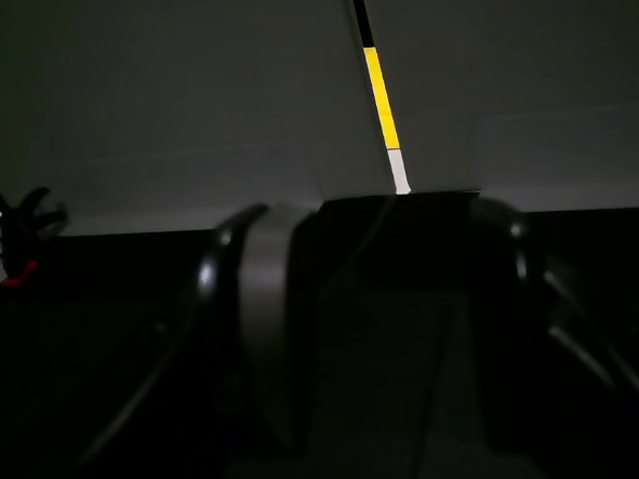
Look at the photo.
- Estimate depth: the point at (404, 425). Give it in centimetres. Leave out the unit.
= 47.7
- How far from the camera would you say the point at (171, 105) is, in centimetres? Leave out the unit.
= 69.4
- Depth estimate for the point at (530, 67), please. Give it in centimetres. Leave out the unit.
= 55.1
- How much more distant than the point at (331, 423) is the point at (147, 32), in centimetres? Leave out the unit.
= 16.3
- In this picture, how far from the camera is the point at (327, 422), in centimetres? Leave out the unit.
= 49.3
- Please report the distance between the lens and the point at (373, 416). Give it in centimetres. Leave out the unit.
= 48.9
